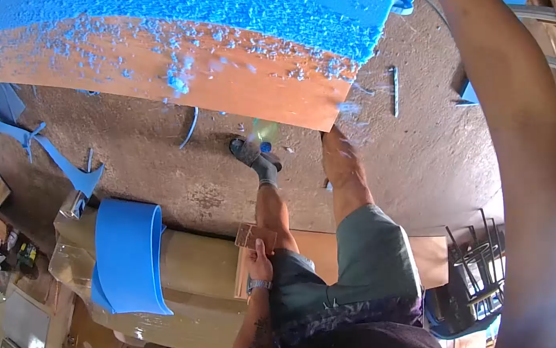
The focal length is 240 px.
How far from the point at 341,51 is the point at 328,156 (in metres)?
0.351

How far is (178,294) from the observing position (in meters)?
1.842

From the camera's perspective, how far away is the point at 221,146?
1.006m

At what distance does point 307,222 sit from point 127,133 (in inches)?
43.80

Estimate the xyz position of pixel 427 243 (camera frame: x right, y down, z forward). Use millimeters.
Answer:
(1327, 657, 1828)

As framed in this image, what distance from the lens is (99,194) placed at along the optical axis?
4.317ft

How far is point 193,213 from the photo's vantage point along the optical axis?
1396mm

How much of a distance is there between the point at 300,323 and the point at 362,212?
27.8 cm

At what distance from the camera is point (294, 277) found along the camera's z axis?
0.570m

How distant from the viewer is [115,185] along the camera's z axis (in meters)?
1.225

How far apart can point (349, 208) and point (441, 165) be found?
3.188 feet

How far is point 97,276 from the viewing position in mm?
1106

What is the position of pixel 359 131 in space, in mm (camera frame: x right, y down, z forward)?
(338, -172, 964)

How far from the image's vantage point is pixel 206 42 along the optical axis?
0.353 metres

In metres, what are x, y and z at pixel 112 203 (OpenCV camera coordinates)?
(-0.998, 0.206, 1.229)

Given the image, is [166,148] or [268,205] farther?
[166,148]

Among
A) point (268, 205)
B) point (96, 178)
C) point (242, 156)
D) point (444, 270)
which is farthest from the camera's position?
point (444, 270)

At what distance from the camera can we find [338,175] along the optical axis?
2.009 feet

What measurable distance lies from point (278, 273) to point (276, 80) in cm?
43.9

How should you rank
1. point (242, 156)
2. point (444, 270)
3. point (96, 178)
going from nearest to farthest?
point (242, 156)
point (96, 178)
point (444, 270)

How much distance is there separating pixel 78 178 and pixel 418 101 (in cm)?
186.3

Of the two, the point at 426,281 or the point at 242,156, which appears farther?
the point at 426,281

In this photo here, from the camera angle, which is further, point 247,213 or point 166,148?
point 247,213
